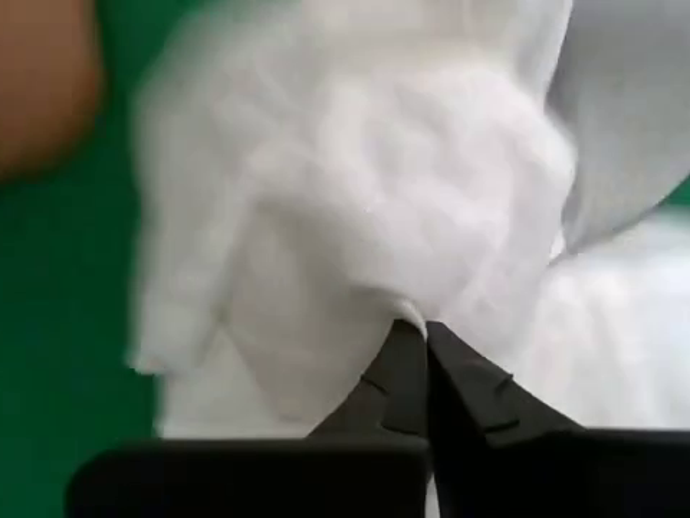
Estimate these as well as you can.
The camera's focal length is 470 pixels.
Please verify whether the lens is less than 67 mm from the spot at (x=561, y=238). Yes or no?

no

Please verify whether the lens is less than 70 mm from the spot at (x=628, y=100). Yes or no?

no

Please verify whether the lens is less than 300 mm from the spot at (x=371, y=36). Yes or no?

yes

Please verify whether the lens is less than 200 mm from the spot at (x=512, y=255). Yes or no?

yes

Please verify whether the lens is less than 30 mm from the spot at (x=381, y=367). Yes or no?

no

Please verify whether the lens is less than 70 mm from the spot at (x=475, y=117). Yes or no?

no

